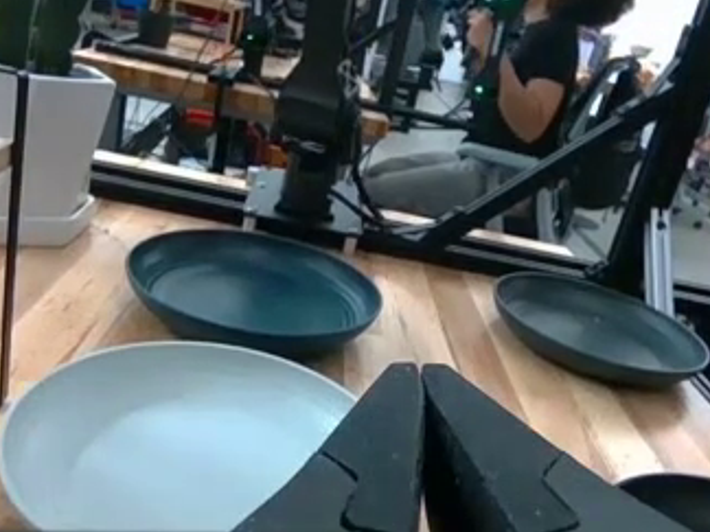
**Point to a mint plate.**
(x=172, y=445)

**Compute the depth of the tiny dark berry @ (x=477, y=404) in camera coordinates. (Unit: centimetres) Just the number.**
no tiny dark berry in this image

